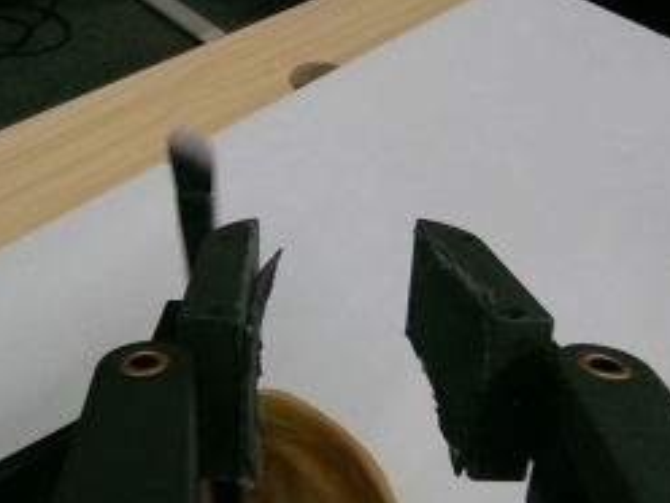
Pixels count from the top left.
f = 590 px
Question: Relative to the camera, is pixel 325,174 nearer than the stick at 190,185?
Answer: No

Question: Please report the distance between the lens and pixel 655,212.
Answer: Around 343 mm

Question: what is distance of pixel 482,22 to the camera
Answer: Around 459 mm

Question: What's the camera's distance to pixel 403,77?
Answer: Around 391 mm

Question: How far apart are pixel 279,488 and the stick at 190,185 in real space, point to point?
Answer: Around 96 mm

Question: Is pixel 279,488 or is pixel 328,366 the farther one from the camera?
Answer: Pixel 328,366

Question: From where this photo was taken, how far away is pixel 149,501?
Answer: Around 50 mm

